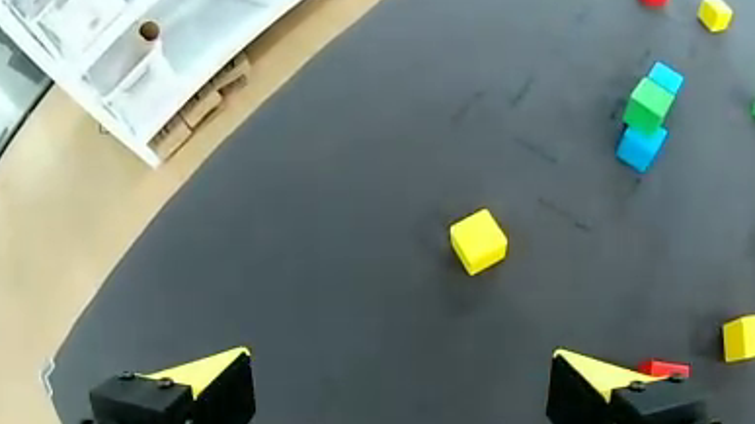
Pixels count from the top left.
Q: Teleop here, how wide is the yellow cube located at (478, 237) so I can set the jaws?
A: Close to 3.5 centimetres.
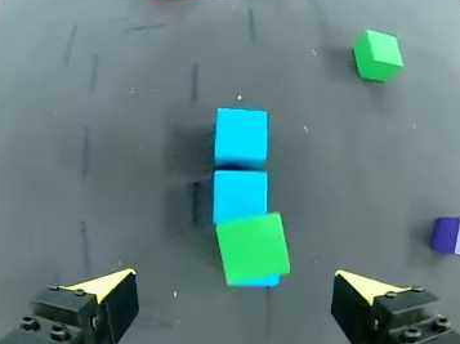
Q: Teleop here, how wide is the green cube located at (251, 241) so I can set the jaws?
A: Close to 3.0 centimetres.
